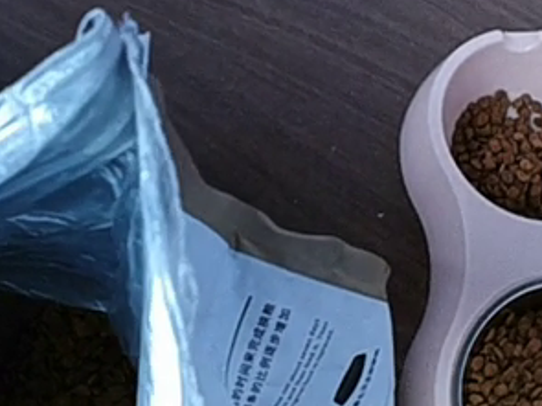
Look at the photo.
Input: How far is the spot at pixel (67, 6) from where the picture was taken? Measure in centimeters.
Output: ~48.5 centimeters
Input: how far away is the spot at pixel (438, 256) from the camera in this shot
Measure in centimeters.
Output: ~36.5 centimeters
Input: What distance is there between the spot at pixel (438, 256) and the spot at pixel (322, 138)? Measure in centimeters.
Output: ~11.2 centimeters
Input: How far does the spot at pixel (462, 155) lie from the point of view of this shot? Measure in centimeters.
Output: ~39.0 centimeters
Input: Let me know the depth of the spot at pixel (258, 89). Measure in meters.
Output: ~0.435 meters
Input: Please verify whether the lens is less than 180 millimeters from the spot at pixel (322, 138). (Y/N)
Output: N
